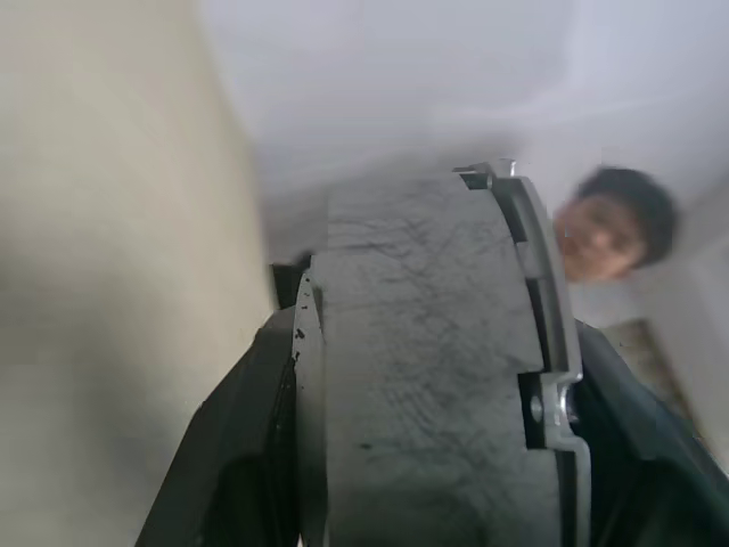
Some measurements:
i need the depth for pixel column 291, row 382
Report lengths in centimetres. The z-distance from the camera to pixel column 291, row 382 is 6.9 centimetres.
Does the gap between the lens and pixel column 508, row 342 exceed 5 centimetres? yes
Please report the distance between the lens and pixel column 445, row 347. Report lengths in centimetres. Pixel column 445, row 347 lies at roughly 6.5 centimetres from the camera.
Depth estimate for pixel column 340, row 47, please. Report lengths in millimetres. The distance from the camera to pixel column 340, row 47 is 774 millimetres.
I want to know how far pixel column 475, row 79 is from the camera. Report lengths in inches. Pixel column 475, row 79 appears at a camera distance of 33.0 inches.
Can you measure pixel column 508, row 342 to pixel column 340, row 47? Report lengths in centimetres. The 3D distance between pixel column 508, row 342 and pixel column 340, row 47 comes to 82.2 centimetres.
